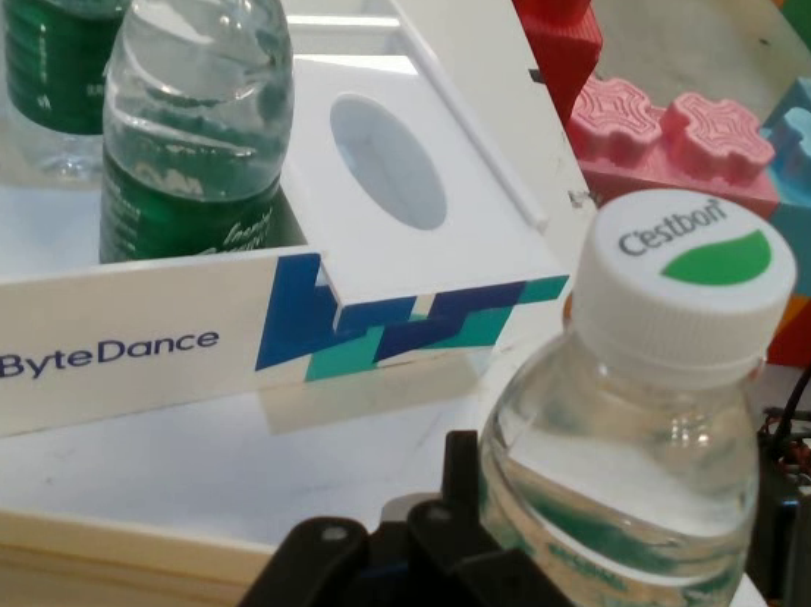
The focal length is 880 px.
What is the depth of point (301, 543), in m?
0.13
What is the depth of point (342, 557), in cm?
12.7
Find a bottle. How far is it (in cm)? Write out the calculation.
Position in the image: (201, 84)
Edge pixels: (106, 112), (291, 118)
Size in the image = sqrt((291 - 106)^2 + (118 - 112)^2) = 185 px
Real size: about 5.7 cm
Distance from the camera = focal length * real size / size in the image = 880 * 5.7 / 185 = 27.1 cm
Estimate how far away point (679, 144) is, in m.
1.04
